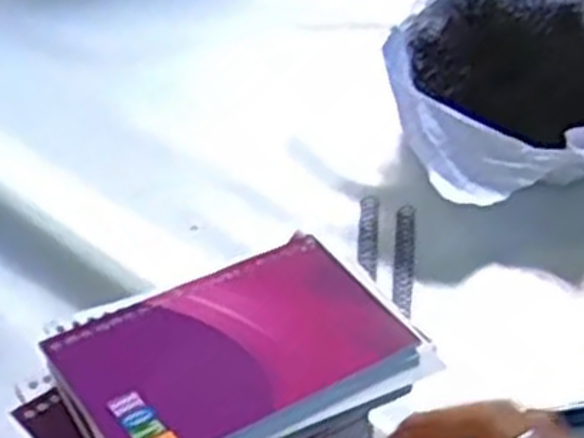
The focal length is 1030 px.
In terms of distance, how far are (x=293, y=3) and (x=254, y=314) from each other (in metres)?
0.613

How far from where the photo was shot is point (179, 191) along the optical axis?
29.90 inches

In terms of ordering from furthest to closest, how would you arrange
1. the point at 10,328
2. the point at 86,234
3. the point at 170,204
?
the point at 170,204
the point at 86,234
the point at 10,328

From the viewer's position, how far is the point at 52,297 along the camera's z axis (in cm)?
62.6

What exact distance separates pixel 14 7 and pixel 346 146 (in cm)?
35.7

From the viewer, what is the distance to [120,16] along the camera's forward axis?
95.5 cm

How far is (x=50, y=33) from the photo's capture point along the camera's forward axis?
924 mm

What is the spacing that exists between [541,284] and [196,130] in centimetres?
30.5

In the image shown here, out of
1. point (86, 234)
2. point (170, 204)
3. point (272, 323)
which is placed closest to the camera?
point (272, 323)

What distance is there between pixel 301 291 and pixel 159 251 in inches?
9.69

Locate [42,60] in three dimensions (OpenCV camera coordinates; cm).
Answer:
(-21.0, -13.3, 89.7)

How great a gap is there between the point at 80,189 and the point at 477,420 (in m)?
0.434

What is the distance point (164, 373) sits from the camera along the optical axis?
1.300 feet

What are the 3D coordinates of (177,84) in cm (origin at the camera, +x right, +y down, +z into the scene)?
(-9.5, -11.2, 88.5)

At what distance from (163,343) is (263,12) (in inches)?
24.50

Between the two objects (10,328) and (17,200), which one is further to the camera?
(17,200)

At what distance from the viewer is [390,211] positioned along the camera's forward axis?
70.7 cm

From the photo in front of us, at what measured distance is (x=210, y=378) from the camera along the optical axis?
15.67 inches

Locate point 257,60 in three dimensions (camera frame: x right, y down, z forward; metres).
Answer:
(-0.029, -0.136, 0.901)

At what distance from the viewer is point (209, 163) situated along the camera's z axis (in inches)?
30.69

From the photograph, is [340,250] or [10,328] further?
[340,250]

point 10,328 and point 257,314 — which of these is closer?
point 257,314

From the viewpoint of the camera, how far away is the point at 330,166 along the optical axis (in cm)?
78.0
